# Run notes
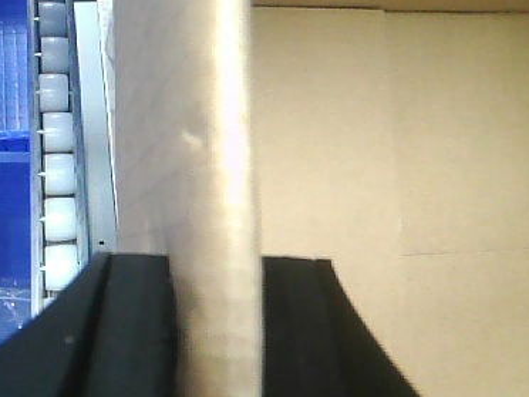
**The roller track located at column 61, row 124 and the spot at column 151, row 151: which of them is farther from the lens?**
the roller track located at column 61, row 124

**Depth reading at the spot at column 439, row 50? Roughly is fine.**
approximately 38 cm

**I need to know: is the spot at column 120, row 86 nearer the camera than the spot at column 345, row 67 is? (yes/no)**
yes

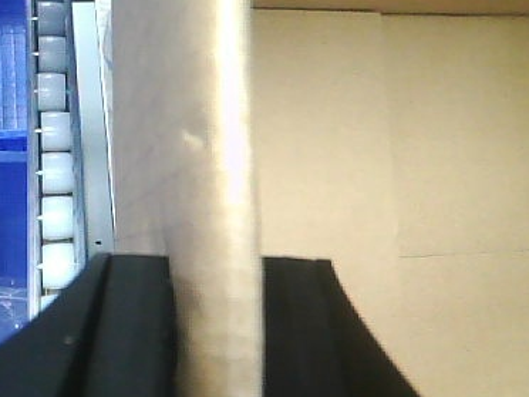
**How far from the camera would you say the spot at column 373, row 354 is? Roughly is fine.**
approximately 10 cm

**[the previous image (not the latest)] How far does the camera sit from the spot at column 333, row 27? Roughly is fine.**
approximately 36 cm

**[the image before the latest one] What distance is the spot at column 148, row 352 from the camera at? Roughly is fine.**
approximately 9 cm

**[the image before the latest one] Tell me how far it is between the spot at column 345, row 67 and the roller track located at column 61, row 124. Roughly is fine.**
approximately 26 cm

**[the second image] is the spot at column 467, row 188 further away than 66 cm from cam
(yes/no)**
no

